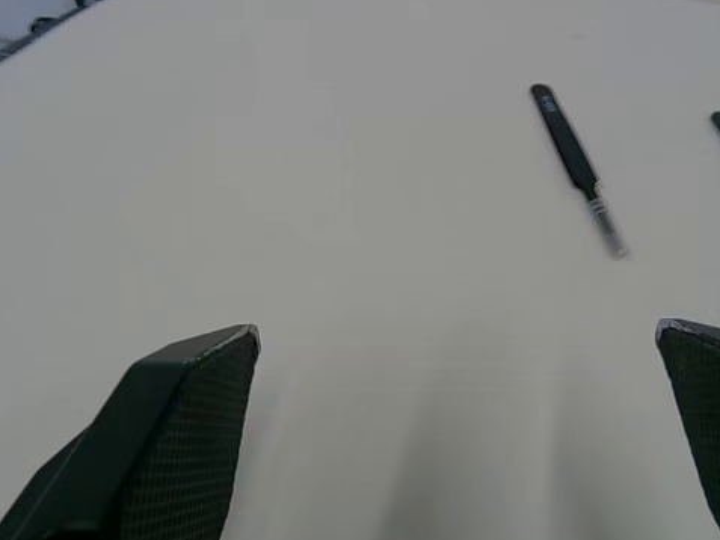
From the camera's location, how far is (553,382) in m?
0.145

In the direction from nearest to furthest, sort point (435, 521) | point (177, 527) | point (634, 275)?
point (177, 527), point (435, 521), point (634, 275)

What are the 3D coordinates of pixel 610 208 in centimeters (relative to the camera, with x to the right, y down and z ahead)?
(8.6, -2.1, 19.8)

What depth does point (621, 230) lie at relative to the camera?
0.190 m

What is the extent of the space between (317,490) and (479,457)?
37mm

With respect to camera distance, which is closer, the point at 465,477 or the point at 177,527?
the point at 177,527

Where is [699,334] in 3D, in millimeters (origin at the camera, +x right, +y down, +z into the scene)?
(51, 10, 85)

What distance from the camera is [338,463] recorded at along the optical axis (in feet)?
0.435

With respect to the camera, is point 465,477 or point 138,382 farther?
point 465,477

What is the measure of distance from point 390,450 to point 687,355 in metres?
0.070

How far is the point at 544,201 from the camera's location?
0.202 meters

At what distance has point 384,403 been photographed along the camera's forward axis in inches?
5.64

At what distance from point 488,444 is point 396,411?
23 millimetres

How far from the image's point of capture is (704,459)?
84 mm

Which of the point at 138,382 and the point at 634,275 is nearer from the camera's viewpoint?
the point at 138,382

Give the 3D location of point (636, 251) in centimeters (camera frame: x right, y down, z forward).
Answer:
(8.8, -0.6, 18.3)

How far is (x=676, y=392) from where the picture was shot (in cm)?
9.3

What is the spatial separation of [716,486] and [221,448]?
0.070m

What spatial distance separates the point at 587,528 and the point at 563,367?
4.1cm

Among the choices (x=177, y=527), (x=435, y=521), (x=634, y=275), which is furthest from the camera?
(x=634, y=275)

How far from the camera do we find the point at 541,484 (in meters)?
0.127

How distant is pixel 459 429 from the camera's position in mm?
138

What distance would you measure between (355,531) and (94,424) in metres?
0.072
